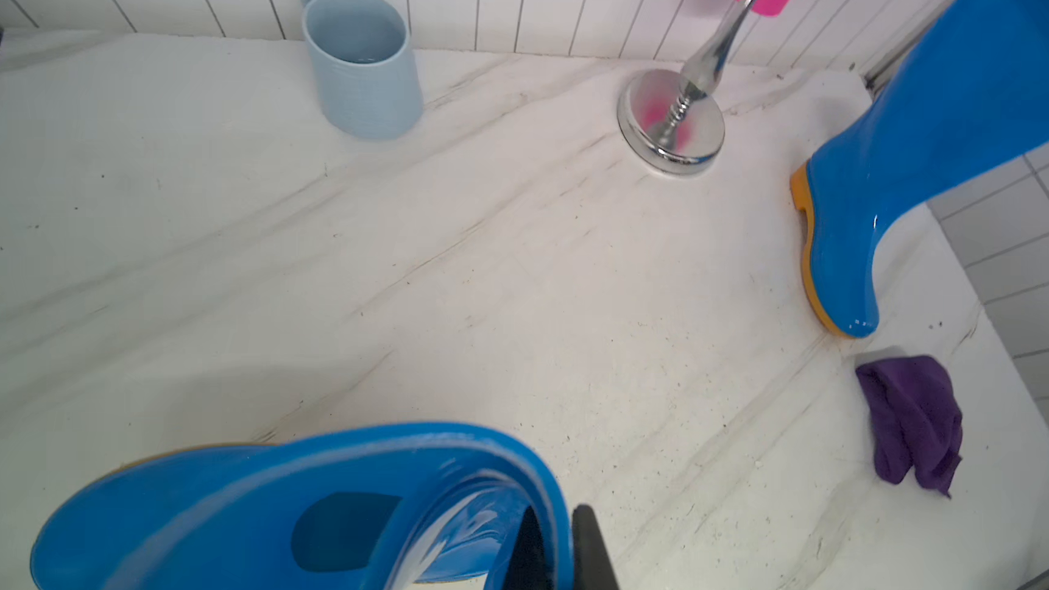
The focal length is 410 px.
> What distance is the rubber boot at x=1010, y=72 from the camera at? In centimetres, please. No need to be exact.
Maybe 35 centimetres.
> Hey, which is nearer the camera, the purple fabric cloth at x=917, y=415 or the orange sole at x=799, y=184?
The nearer one is the purple fabric cloth.
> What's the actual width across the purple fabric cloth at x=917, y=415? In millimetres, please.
91 millimetres wide.
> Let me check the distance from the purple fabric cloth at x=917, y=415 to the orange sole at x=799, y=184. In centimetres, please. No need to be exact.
Around 28 centimetres, point to point.
